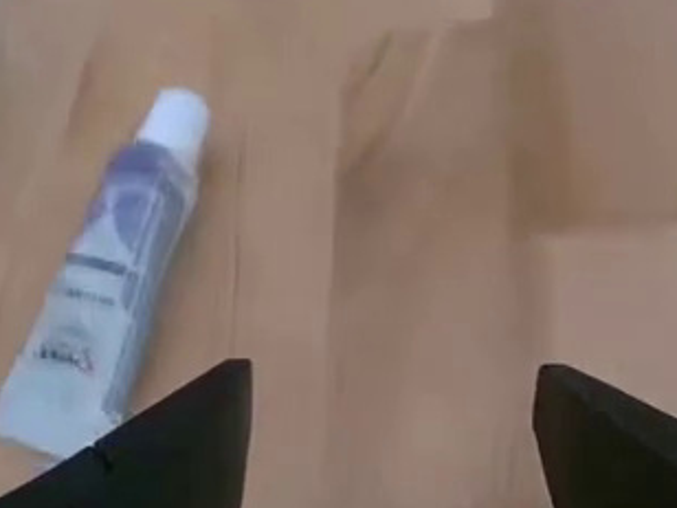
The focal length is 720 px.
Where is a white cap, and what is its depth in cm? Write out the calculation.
Position in the image: (179, 117)
Edge pixels: (152, 109), (202, 137)
Apparent size = √((202 - 152)² + (137 - 109)²) = 57 px
Real size ≈ 1.6 cm
Depth = focal length · real size / apparent size = 720 · 1.6 / 57 = 20.2 cm
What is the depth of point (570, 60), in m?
0.20
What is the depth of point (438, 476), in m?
0.15
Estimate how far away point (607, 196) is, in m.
0.18
